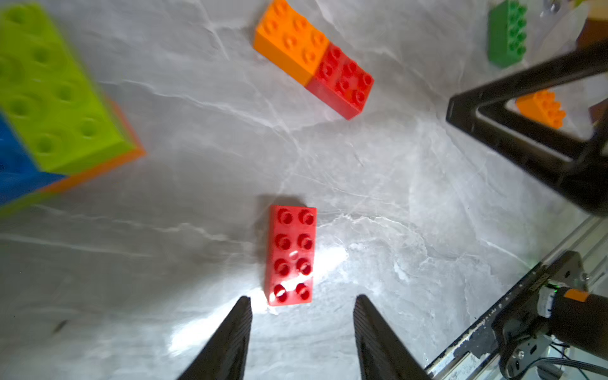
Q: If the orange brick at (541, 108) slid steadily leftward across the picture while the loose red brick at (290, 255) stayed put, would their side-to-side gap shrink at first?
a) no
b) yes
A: b
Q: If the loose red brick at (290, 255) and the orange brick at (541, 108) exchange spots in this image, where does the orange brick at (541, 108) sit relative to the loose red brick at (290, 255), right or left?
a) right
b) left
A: b
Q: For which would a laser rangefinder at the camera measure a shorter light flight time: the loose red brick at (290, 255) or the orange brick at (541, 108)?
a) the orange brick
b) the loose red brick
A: b
